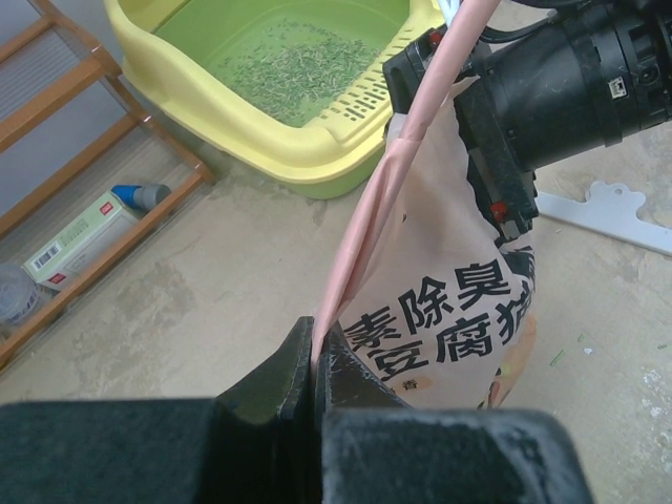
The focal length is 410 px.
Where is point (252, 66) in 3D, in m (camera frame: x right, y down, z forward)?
(-0.123, -0.261, 0.561)

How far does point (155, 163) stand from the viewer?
0.520m

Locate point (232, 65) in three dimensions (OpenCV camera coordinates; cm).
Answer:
(-15.3, -26.8, 57.2)

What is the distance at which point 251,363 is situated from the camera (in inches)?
15.06

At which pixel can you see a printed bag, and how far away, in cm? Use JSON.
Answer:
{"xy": [452, 316], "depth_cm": 17.7}

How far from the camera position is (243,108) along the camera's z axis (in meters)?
0.367

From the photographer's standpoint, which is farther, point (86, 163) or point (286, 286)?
point (86, 163)

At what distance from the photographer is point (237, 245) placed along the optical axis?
44.3 cm

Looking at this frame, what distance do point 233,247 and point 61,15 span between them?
26.9cm

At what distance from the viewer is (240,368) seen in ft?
1.254

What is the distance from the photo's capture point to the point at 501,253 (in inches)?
7.27

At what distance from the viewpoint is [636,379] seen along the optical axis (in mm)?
316

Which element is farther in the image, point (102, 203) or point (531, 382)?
point (102, 203)

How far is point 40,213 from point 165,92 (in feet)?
0.814

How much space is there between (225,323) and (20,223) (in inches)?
12.92

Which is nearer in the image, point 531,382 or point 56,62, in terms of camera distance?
point 531,382

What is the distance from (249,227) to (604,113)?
35.7 cm

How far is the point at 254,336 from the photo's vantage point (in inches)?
15.49
